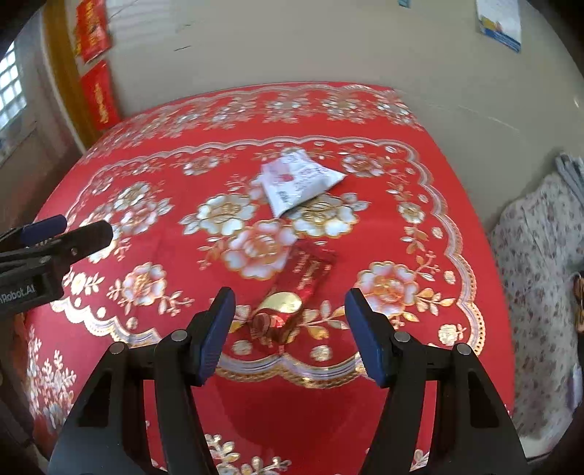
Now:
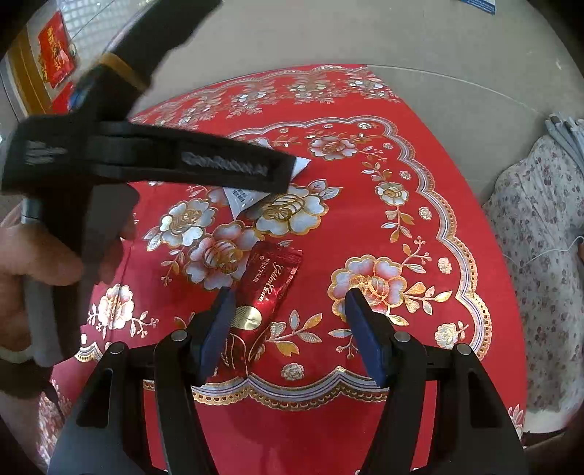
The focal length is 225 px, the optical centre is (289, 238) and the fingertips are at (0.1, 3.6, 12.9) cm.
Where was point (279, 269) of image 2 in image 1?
[316, 264]
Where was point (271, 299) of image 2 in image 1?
[308, 288]
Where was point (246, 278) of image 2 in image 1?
[285, 269]
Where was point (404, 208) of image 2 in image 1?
[420, 226]
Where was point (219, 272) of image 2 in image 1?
[259, 262]
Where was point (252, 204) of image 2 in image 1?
[293, 206]
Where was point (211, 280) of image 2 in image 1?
[250, 268]
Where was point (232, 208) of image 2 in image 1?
[273, 207]
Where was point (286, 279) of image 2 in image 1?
[321, 273]
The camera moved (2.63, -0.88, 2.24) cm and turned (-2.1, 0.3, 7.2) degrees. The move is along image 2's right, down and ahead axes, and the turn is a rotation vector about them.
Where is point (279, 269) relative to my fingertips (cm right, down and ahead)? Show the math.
Match in image 1: (316, 264)
Lens distortion: small
With the camera's turn undone = (316, 264) rotated by (2.1, -0.3, -7.2) degrees = (317, 252)
Parallax in x = 317 - 279 = 38 px
Pixels from centre = 317 - 289 = 28 px
Depth = (focal length * move right - pixels from centre * move ahead) / parallax = (225 * 2.63 - 28 * 2.24) / 38 = (591.75 - 62.72) / 38 = 529.03 / 38 = 13.9 cm
Right of the camera = (x - centre x) * depth / focal length = (279 - 289) * 13.9 / 225 = -0.6 cm
Down from the camera = (y - centre y) * depth / focal length = (269 - 238) * 13.9 / 225 = 1.9 cm
From the fingertips = (right, down, depth) - fingertips = (-0.6, 1.9, 13.9) - (0.1, 3.6, 12.9) = (-0.7, -1.7, 1.0) cm
Would closing now pinch that exact spot? maybe
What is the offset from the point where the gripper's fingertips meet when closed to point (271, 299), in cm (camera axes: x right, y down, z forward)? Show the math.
Match in image 1: (308, 288)
Lens distortion: small
With the camera's turn undone = (308, 288) rotated by (2.1, -0.3, -7.2) degrees = (312, 277)
Parallax in x = 312 - 271 = 41 px
Pixels from centre = 312 - 289 = 23 px
Depth = (focal length * move right - pixels from centre * move ahead) / parallax = (225 * 2.63 - 23 * 2.24) / 41 = (591.75 - 51.52) / 41 = 540.23 / 41 = 13.2 cm
Right of the camera = (x - centre x) * depth / focal length = (271 - 289) * 13.2 / 225 = -1.1 cm
Down from the camera = (y - centre y) * depth / focal length = (299 - 238) * 13.2 / 225 = 3.6 cm
From the fingertips = (right, down, depth) - fingertips = (-1.1, 3.6, 13.2) - (0.1, 3.6, 12.9) = (-1.2, 0.0, 0.3) cm
Would closing now pinch that exact spot? yes
